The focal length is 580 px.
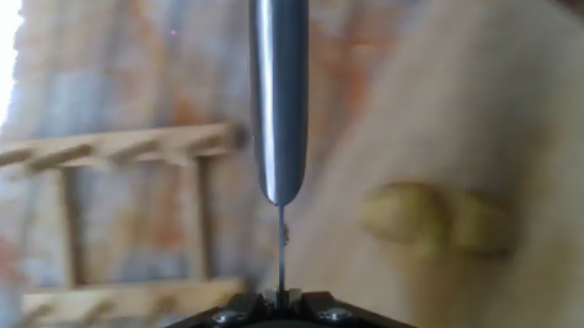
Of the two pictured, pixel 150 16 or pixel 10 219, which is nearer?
pixel 150 16

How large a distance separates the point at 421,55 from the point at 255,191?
0.15 m

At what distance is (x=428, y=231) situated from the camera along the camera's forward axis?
14.69 inches

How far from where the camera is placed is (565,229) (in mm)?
385

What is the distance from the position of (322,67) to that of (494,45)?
0.368 feet

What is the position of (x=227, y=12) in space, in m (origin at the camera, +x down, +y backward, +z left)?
(-0.103, -0.389, 0.044)

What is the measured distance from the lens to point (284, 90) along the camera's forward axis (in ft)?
0.50

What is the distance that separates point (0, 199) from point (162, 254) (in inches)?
4.82

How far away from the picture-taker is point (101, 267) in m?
0.42

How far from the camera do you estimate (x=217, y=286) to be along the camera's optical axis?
416mm

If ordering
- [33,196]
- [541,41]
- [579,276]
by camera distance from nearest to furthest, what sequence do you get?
1. [541,41]
2. [579,276]
3. [33,196]

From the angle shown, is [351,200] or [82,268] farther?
[82,268]

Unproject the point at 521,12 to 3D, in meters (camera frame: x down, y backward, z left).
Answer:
(-0.096, -0.363, -0.145)

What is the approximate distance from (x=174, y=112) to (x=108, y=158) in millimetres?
58

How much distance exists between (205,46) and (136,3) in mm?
55

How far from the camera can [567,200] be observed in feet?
1.25

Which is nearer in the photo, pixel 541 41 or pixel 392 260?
pixel 541 41

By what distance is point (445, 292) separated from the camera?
398mm

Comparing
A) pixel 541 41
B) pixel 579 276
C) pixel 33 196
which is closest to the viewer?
pixel 541 41

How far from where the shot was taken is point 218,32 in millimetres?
392

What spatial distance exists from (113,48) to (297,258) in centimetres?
19.3

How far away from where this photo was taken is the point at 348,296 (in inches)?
15.86

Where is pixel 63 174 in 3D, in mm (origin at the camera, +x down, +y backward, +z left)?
(8, -414, 163)
